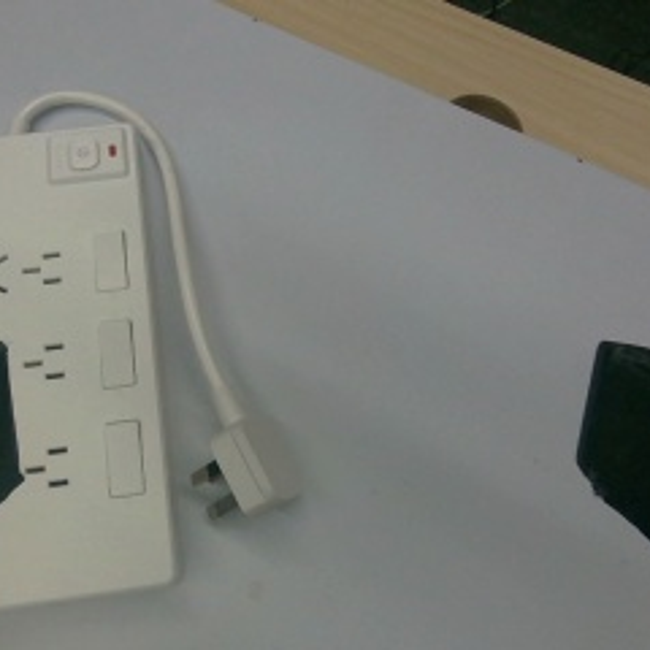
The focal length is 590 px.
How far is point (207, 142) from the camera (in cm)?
31.7
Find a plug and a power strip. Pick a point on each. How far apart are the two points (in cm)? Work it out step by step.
Plug: pixel (250, 467), depth ≈ 22.2 cm
Power strip: pixel (74, 540), depth ≈ 22.2 cm
Offset in the image plane ≈ 7.2 cm
Depth offset = 22.2 - 22.2 = 0.0 cm
Total distance = √(offset in the image plane² + depth offset²) = √(7.2² + 0.0²) = 7.2 cm
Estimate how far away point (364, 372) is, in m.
0.27
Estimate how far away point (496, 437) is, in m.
0.26
